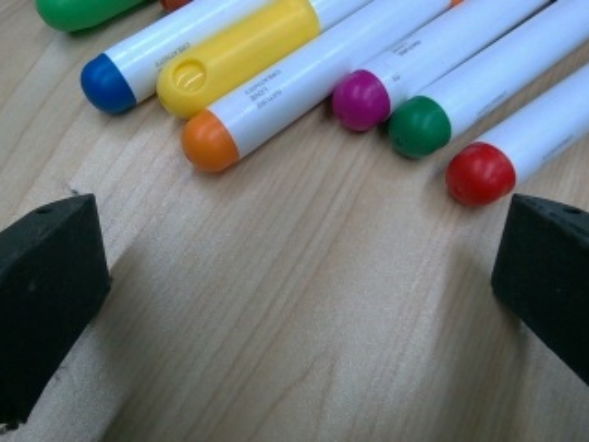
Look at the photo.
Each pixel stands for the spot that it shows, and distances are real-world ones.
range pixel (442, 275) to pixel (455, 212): 0.017 m
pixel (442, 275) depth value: 0.098 m
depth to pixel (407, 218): 0.103 m
